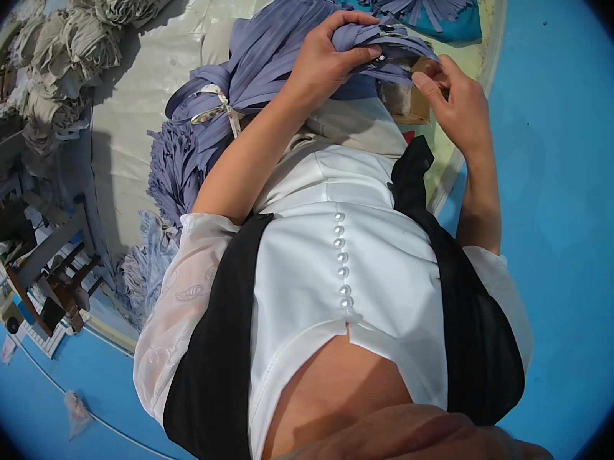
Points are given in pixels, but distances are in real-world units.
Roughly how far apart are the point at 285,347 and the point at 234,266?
96mm

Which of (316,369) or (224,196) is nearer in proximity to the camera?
(316,369)

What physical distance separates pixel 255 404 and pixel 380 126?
39.8 cm

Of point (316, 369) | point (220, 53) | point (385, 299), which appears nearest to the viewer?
point (316, 369)

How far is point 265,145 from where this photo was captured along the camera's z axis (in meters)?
0.265

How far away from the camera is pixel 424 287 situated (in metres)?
0.173

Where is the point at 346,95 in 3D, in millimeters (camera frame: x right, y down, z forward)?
(60, -197, 305)

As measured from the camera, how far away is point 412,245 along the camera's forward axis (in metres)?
0.208

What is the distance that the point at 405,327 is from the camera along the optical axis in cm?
16.4

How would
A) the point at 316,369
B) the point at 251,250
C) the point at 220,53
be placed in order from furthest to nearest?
the point at 220,53 → the point at 251,250 → the point at 316,369

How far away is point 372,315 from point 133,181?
3.840 feet

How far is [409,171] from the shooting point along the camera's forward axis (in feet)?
1.129

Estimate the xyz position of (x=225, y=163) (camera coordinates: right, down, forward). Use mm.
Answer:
(-102, -83, 273)

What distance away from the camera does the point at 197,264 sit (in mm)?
251

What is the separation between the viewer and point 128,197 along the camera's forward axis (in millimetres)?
943

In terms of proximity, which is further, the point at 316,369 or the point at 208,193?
the point at 208,193

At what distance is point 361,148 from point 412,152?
10.0 centimetres

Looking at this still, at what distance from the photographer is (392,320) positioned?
0.557 feet

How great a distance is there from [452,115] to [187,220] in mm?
348

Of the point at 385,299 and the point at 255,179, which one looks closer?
the point at 385,299

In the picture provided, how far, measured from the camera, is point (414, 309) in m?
0.168

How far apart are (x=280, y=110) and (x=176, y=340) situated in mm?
262

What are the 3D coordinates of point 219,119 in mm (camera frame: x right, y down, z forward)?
(-130, -163, 306)
